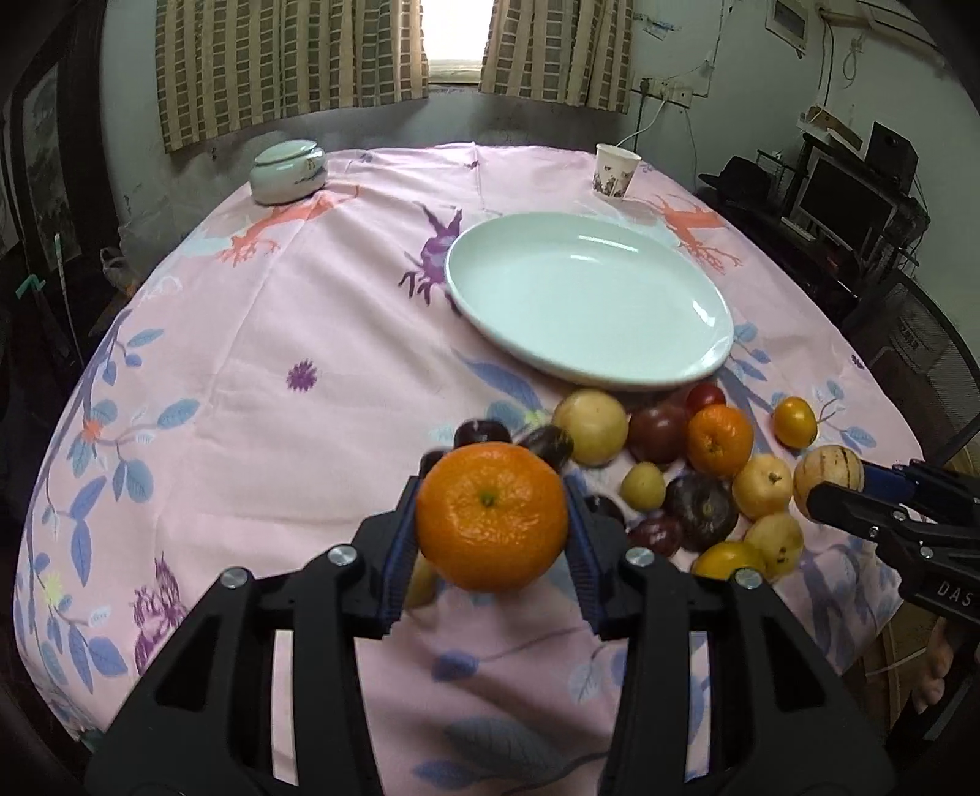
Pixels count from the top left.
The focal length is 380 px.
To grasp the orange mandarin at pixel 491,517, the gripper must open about 4.0 centimetres.
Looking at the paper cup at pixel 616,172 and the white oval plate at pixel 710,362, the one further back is the paper cup.
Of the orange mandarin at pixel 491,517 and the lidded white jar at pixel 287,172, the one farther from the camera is the lidded white jar.
